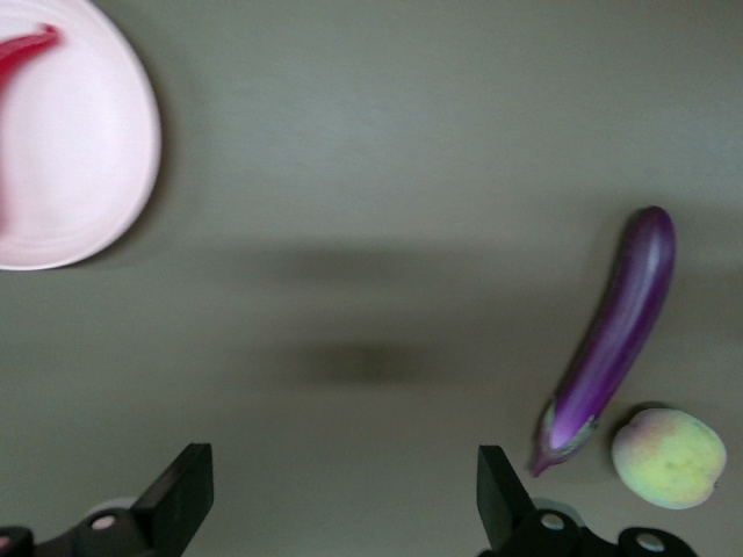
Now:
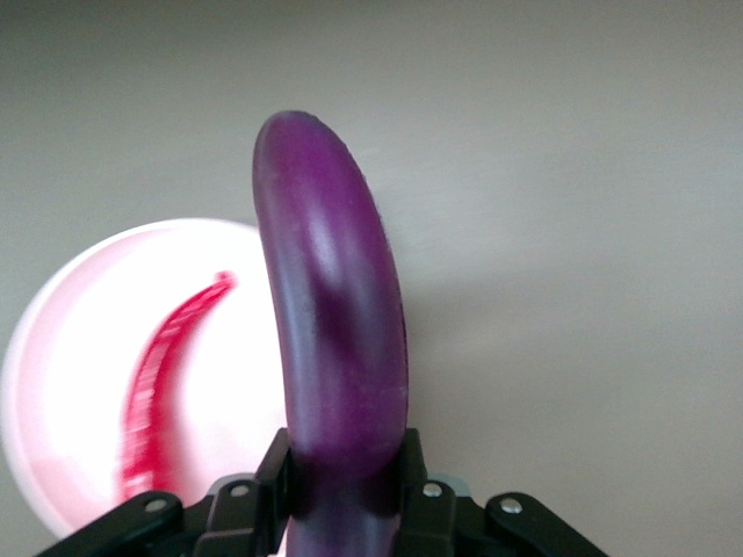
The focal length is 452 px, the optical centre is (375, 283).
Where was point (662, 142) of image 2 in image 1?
[447, 28]
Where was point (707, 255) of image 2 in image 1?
[457, 131]
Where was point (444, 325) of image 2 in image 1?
[240, 129]
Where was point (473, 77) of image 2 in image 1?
out of view
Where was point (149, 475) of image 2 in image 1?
out of view
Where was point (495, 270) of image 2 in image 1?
[290, 96]
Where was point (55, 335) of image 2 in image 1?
out of view
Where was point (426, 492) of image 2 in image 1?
on the gripper
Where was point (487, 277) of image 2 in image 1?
[282, 100]
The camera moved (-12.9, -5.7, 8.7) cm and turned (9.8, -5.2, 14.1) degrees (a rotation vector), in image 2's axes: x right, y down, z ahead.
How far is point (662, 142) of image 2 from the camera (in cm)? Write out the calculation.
Same point in image 1: (447, 28)
Lens distortion: small
Without the rotation = (447, 28) rotated by (-9.8, 5.2, -14.1) degrees = (431, 105)
Shift in x = 431 - 662 = -231 px
Pixels from centre = 431 - 375 = 56 px
Depth = (focal length × move right - pixels from centre × move ahead) / shift = (452 × (-12.9) - 56 × 8.7) / (-231) = (-5830.8 - 487.2) / (-231) = -6318 / (-231) = 27.4 cm
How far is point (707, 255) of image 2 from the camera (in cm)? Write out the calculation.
Same point in image 1: (457, 131)
Lens distortion: small
Without the rotation = (457, 131) rotated by (-9.8, 5.2, -14.1) degrees = (466, 191)
Shift in x = 466 - 707 = -241 px
Pixels from centre = 466 - 375 = 91 px
Depth = (focal length × move right - pixels from centre × move ahead) / shift = (452 × (-12.9) - 91 × 8.7) / (-241) = (-5830.8 - 791.7) / (-241) = -6622.5 / (-241) = 27.5 cm
